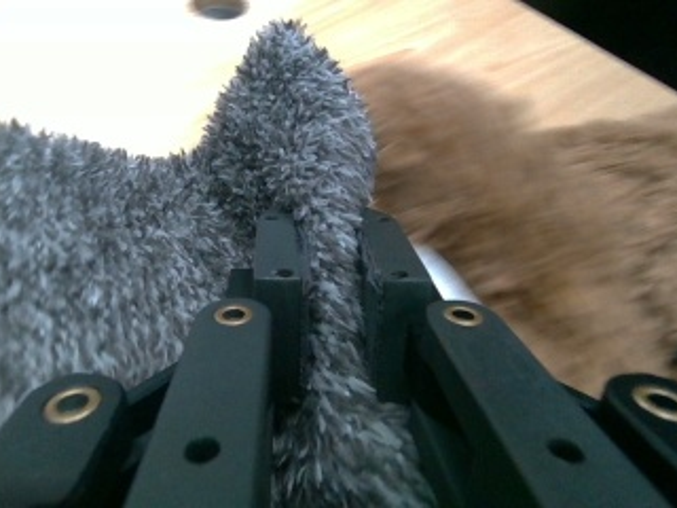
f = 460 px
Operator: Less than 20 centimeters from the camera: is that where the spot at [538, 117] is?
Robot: No
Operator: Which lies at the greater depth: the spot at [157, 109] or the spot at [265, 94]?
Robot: spot at [157, 109]
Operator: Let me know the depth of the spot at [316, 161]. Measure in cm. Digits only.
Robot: 12.1
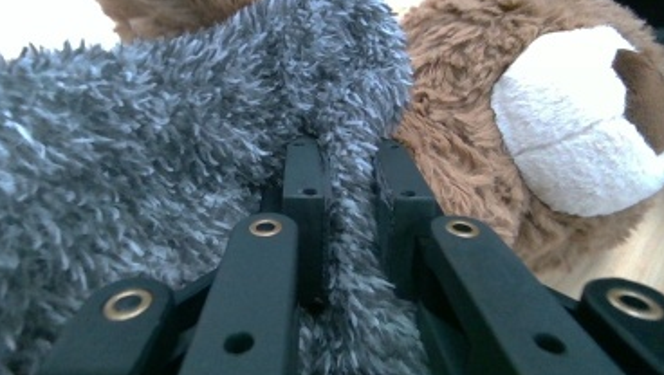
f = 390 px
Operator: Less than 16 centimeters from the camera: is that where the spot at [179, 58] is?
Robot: Yes
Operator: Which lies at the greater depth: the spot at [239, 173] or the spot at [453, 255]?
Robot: spot at [239, 173]
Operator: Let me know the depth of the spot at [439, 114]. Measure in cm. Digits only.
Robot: 13.2
